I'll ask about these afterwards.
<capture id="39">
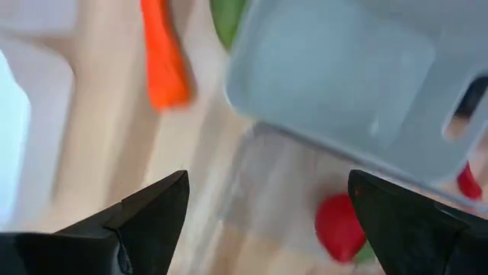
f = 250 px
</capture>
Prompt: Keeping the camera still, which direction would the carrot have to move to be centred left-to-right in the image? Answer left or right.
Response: right

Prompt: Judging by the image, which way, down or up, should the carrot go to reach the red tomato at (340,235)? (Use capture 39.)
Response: down

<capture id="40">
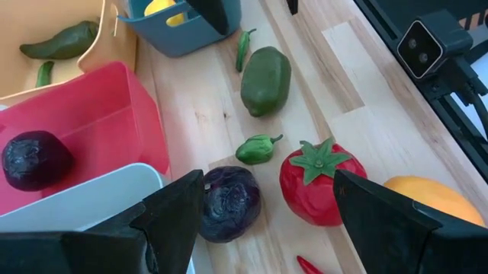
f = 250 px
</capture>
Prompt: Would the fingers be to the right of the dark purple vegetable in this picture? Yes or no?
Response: yes

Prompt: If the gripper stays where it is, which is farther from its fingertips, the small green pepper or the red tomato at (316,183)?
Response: small green pepper

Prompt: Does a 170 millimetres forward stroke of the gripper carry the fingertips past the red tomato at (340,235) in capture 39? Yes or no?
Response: yes

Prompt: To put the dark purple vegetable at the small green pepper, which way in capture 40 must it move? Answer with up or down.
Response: up

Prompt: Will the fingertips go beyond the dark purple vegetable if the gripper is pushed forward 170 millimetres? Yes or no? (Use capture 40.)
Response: yes

